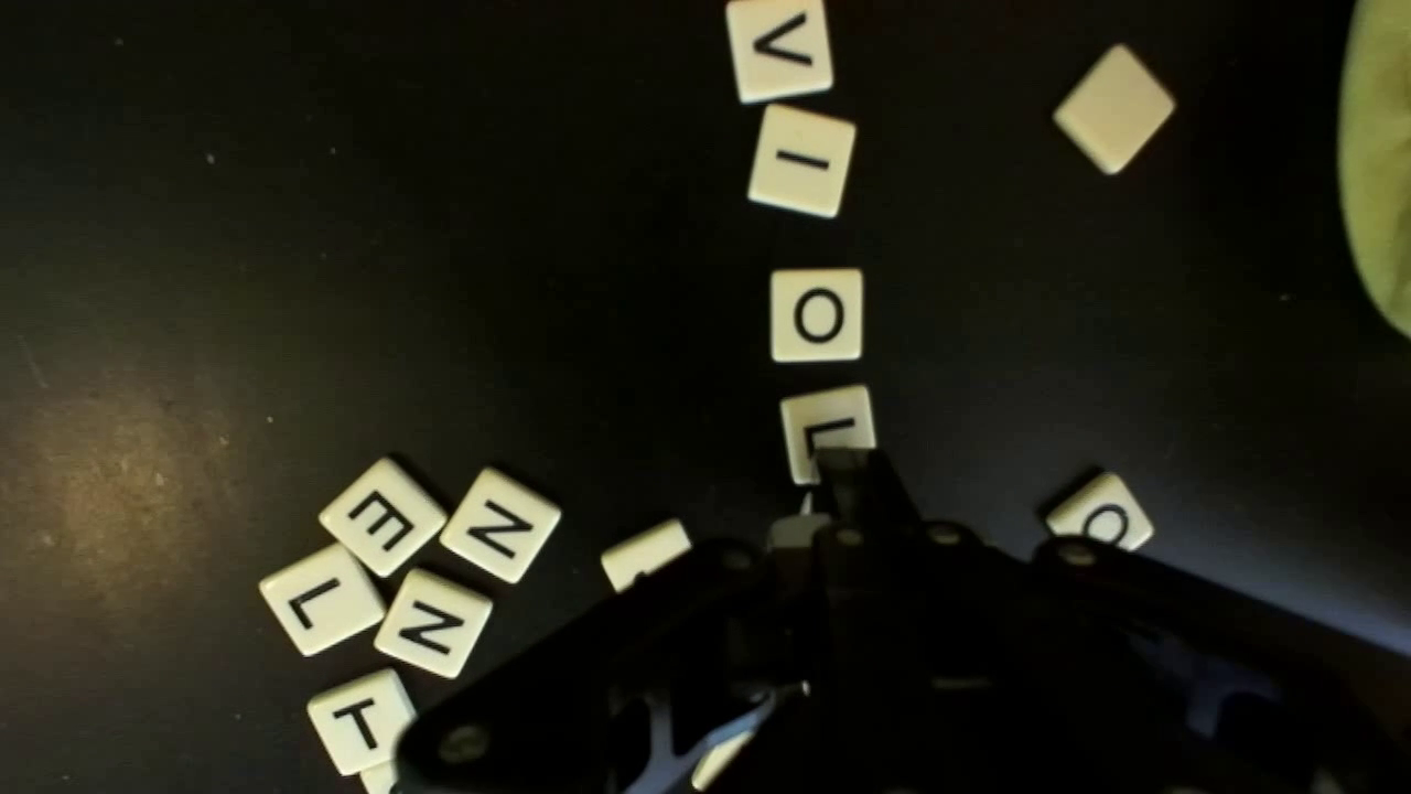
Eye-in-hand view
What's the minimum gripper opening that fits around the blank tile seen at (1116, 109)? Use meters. 0.021 metres
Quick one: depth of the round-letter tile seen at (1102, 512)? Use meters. 0.181 metres
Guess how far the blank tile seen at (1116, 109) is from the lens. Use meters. 0.166 metres
